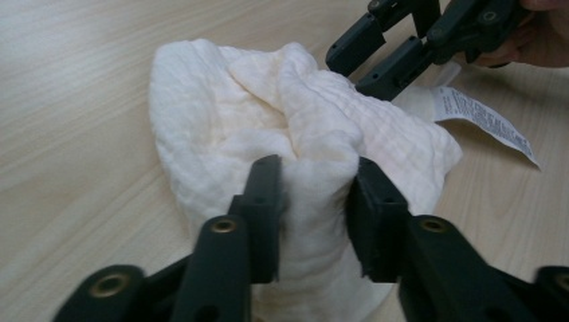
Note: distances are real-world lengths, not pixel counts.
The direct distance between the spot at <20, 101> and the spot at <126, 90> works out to 4.8 cm.
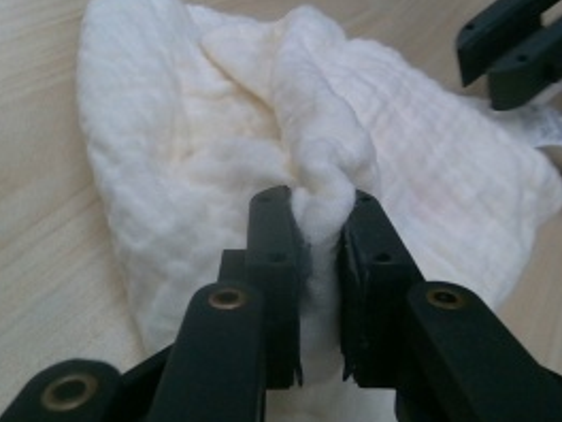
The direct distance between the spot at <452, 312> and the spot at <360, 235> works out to 2.2 cm.
